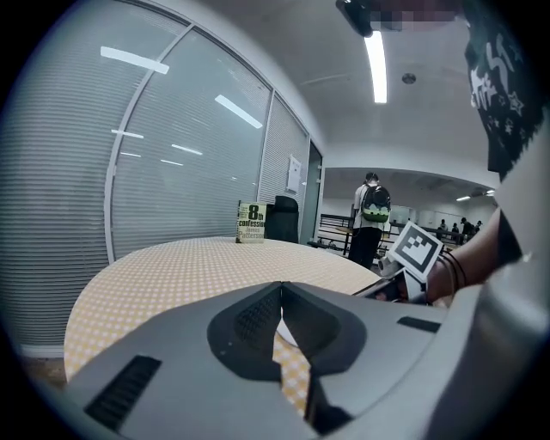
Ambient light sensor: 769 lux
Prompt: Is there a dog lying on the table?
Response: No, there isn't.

Prompt: What's the distance from my viewpoint to the backpack at column 371, row 214? Report lengths in metres.
Response: about 1.23 m

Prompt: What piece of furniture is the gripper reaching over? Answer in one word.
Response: Table

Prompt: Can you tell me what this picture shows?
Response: A gripper is held over a table with a checked yellow and white covering and a book standing near its far edge, in a room with glass partitions and a person wearing a backpack in the background.

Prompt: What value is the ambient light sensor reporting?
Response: The ambient light sensor reads 769 lux.

Prompt: Please report the distance between the lens and pixel column 371, row 218. Report lengths in metres.
Response: about 1.25 m

